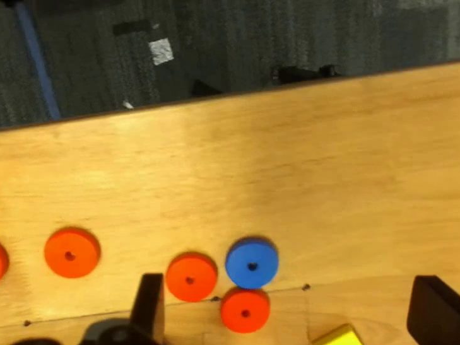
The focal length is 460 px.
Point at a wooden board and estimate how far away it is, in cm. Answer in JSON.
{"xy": [423, 171], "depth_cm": 31.2}
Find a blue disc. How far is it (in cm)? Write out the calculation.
Pixel: (252, 259)
Edges: (225, 263), (278, 263)
Span in the image = 278 - 225 = 53 px
Real span ≈ 3.8 cm
Distance = focal length × real span / span in the image = 460 × 3.8 / 53 = 33.0 cm
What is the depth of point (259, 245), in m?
0.323
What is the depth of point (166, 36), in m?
1.125
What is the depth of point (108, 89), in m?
1.171
